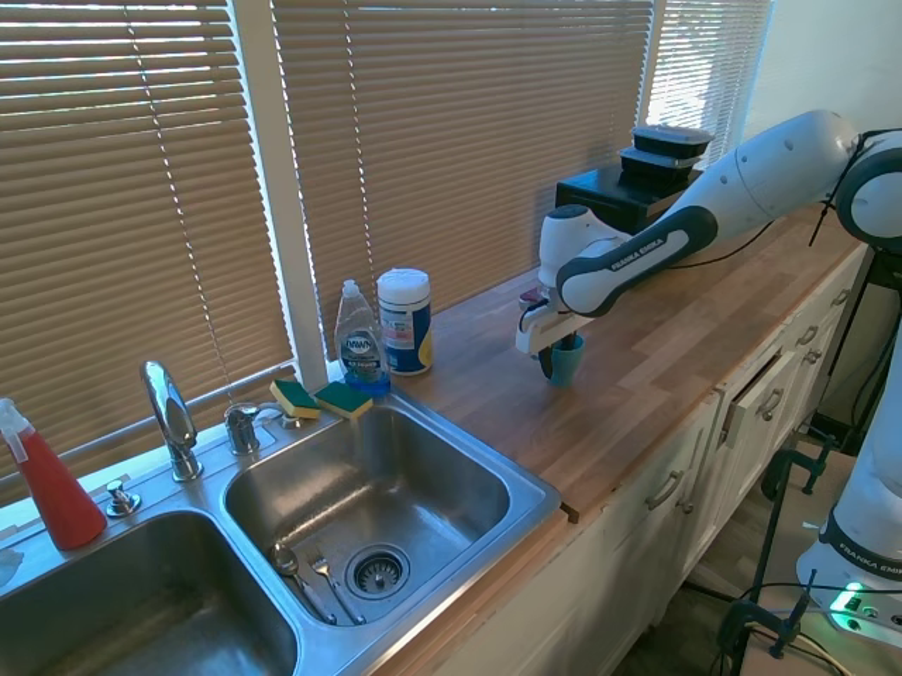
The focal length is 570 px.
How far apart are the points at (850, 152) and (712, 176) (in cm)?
14.9
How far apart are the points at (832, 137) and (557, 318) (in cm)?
50.1
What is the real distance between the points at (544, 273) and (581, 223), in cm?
11.6
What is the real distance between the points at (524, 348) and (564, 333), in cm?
9.5
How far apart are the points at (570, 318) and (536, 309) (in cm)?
9.2
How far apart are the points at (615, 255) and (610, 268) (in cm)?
2.0
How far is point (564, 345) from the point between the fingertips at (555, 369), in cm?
5.2
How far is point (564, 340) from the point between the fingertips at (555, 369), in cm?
6.4
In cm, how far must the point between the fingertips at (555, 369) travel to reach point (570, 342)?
6.6
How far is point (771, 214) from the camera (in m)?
0.730
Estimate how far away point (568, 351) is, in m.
1.131
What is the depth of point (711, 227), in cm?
74.0
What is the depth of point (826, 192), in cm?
69.2
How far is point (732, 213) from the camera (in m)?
0.735
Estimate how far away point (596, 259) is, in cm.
83.9
